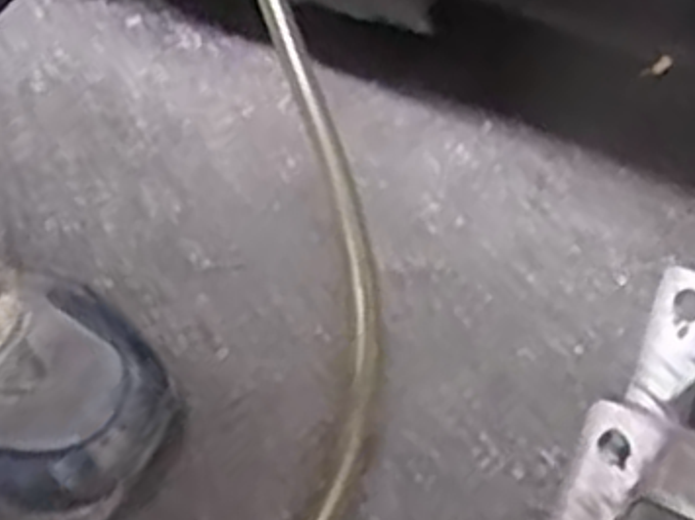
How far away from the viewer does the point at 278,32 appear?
613mm

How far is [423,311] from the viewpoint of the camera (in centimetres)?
61.3

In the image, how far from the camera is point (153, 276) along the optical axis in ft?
2.029

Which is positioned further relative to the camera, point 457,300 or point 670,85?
point 457,300

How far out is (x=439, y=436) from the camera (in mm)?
565

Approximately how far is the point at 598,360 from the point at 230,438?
0.487 ft

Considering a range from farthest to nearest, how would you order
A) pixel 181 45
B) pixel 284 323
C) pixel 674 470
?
pixel 181 45
pixel 284 323
pixel 674 470

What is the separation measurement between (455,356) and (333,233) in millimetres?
75

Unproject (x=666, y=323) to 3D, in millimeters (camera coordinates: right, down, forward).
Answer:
(84, 17, 372)

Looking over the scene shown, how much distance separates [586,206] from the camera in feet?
2.041

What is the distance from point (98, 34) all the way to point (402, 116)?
0.468 ft

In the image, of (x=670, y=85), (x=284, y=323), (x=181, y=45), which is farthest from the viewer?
(x=181, y=45)

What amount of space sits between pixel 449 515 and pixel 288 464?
2.69 inches

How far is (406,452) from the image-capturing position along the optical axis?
56.2 cm

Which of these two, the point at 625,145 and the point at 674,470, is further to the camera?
the point at 625,145

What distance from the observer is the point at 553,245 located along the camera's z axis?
0.614m

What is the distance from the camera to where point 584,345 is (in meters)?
0.579

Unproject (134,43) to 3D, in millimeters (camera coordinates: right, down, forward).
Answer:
(-96, -99, 666)

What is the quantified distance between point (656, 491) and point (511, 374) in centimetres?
23.7

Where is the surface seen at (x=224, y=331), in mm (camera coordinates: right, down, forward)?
(-50, 29, 604)

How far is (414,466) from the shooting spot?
1.829 ft

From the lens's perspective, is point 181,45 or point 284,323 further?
point 181,45

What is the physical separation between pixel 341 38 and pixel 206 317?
0.471 feet
